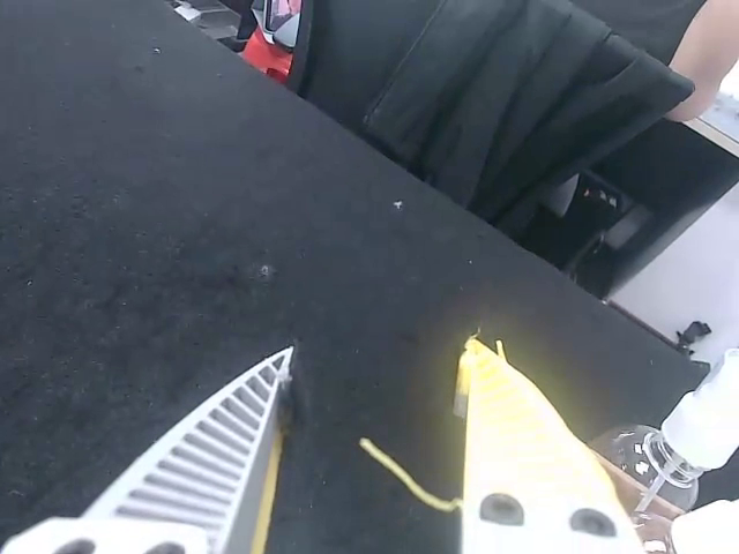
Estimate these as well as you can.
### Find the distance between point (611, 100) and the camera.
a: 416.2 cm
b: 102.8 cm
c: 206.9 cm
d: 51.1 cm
d

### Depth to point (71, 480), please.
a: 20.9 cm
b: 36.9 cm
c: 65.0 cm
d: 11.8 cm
a

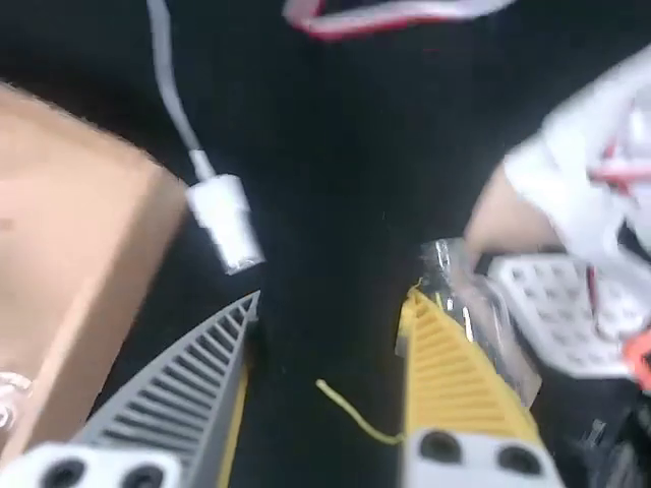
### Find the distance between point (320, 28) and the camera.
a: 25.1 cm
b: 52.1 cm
a

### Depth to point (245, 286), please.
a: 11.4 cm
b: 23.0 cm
b

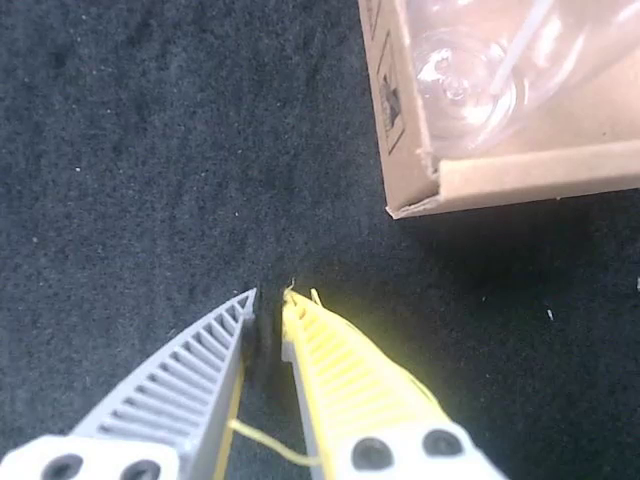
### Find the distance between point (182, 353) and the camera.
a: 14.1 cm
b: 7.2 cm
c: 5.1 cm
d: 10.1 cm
d

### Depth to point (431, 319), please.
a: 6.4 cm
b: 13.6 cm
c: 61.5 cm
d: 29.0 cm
b

